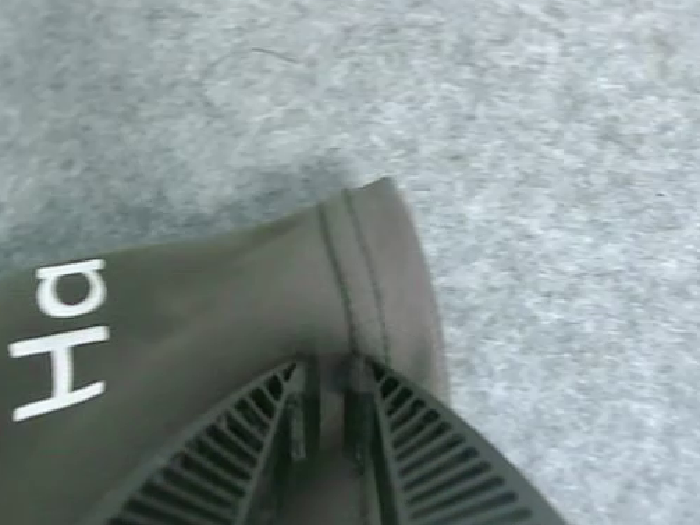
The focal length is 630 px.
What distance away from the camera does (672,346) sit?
0.161m

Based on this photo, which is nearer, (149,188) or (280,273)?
(280,273)

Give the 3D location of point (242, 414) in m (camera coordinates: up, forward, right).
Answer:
(-0.026, 0.110, -0.018)

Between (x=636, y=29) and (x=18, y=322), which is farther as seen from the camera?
(x=636, y=29)

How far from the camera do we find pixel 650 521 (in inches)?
6.05

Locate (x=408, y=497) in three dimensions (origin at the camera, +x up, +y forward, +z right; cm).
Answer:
(-3.4, 9.2, 0.8)

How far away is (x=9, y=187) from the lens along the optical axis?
183 mm

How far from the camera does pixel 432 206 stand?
172 millimetres

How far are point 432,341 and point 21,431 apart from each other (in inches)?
3.54

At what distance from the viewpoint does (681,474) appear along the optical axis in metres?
0.155

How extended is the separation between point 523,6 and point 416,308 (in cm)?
9.9

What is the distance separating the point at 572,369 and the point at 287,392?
82mm

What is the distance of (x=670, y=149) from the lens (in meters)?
0.171

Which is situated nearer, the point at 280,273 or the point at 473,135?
the point at 280,273

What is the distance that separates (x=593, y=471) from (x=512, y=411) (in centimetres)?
2.4

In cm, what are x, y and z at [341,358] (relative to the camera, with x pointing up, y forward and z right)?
(-2.2, 14.3, -0.2)

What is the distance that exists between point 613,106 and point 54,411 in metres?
0.160

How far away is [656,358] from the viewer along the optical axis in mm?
161

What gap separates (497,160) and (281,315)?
7.5cm

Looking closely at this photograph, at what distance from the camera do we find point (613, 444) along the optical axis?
0.157 meters

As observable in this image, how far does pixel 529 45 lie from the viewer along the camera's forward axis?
0.589 ft
